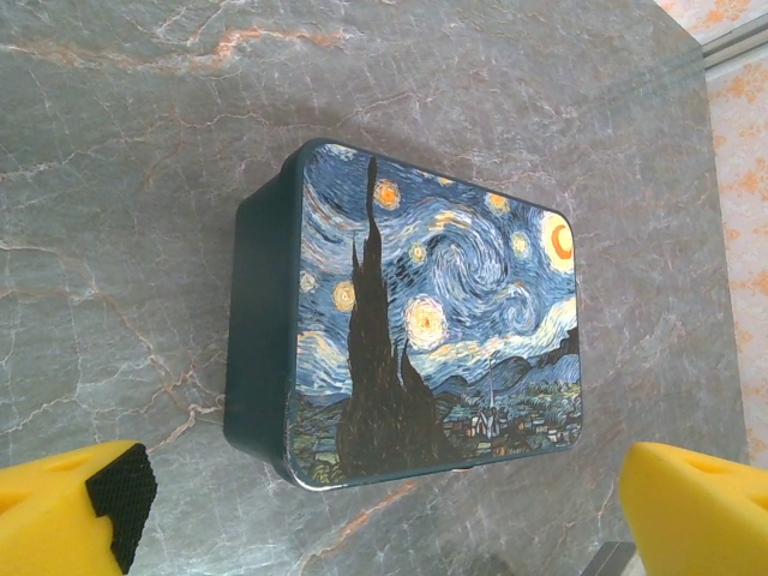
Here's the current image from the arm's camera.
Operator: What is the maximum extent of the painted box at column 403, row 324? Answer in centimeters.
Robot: around 18.2 cm
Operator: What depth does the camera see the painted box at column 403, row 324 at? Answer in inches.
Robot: around 7.5 in
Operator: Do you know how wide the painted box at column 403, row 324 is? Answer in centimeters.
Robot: around 12.7 cm
